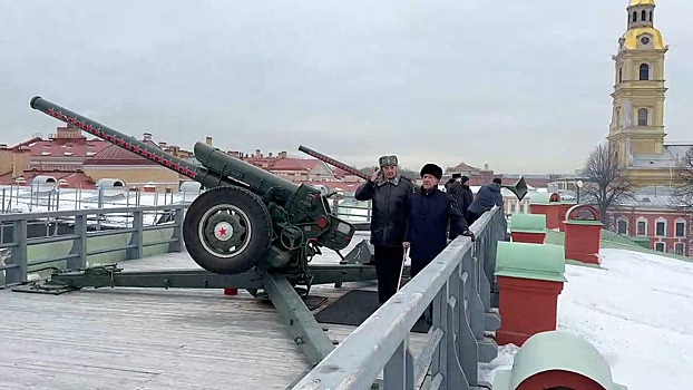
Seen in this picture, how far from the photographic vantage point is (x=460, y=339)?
3.87 m

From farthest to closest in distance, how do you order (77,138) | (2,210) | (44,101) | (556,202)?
(77,138) → (2,210) → (556,202) → (44,101)

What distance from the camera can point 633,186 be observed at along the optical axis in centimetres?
6009

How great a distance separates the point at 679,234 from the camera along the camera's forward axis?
184 feet

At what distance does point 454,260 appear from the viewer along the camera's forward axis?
3.09 m

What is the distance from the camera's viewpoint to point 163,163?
7.41 m

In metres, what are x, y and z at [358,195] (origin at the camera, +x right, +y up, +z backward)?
(0.10, 0.00, -5.82)

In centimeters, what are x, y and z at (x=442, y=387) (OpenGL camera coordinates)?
(48, -95, -325)

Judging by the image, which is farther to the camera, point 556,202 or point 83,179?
point 83,179

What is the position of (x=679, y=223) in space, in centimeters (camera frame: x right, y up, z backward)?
(2827, -241, -5588)

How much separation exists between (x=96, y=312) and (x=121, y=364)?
191 centimetres

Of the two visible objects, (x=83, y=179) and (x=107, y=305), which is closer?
(x=107, y=305)

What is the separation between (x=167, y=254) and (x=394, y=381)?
10398 mm

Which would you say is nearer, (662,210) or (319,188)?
(319,188)

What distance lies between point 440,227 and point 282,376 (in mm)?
1673

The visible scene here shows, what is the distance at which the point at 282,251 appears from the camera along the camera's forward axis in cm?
661

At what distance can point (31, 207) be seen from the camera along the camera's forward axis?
70.5ft

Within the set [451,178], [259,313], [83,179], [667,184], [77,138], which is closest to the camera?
[259,313]

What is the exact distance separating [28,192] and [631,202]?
47792 mm

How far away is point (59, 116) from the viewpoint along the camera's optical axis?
789 centimetres

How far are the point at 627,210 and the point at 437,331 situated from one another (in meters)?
57.2

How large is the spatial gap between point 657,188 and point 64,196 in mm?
53370

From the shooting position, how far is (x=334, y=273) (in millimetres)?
7551
